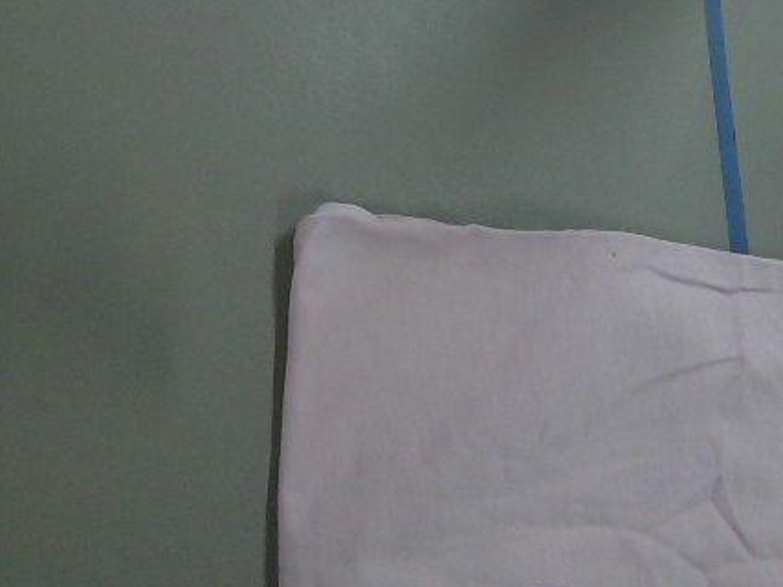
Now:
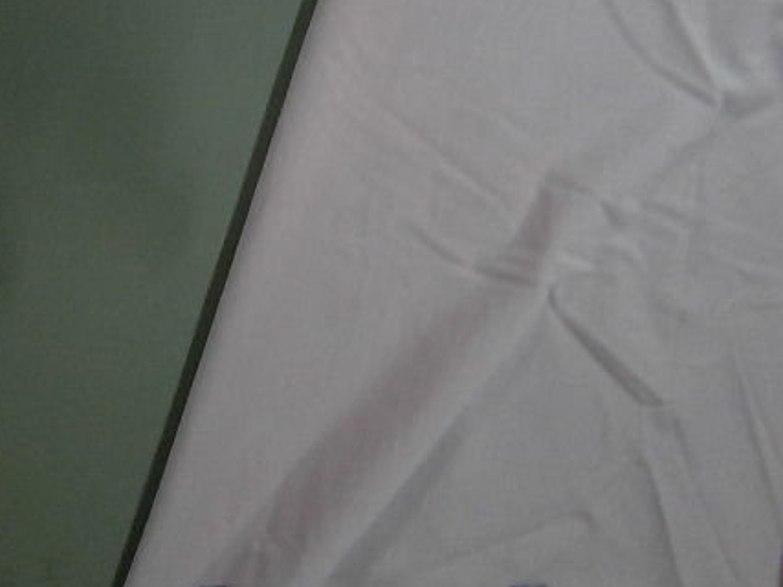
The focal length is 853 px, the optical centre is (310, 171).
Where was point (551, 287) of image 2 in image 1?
out of view
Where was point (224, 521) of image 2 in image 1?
out of view
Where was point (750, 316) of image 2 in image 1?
out of view
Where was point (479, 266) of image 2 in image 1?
out of view
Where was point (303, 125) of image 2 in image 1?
out of view
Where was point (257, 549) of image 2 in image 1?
out of view
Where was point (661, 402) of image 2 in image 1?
out of view
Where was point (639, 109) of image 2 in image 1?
out of view
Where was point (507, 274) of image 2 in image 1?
out of view
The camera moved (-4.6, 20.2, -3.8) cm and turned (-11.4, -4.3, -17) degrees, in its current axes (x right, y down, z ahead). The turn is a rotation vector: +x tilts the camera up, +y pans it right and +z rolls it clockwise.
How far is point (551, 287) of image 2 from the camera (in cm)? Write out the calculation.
In image 1: out of view, so can't triangulate
Depth by eye ≈ 29.2 cm
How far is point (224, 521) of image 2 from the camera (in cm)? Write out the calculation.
In image 1: out of view, so can't triangulate
Depth by eye ≈ 24.9 cm
